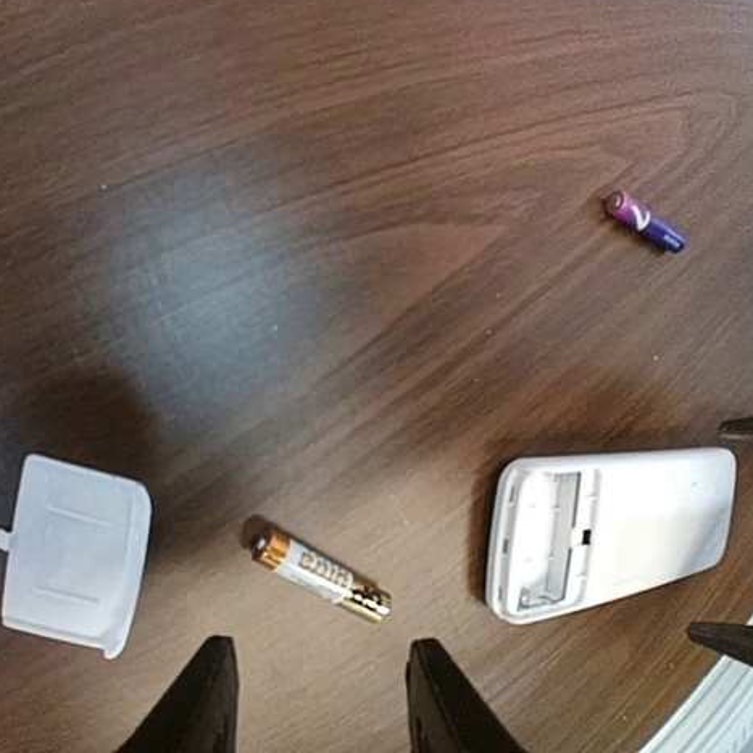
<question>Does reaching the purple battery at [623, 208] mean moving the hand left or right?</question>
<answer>Right</answer>
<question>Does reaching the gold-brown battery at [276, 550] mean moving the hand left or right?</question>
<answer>Left</answer>
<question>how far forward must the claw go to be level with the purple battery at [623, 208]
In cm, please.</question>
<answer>12.5cm</answer>
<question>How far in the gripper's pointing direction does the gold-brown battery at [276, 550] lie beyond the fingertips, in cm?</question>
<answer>4.4cm</answer>
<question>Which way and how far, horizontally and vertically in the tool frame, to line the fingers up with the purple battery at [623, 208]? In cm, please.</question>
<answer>Right 11.3cm and up 7.4cm</answer>
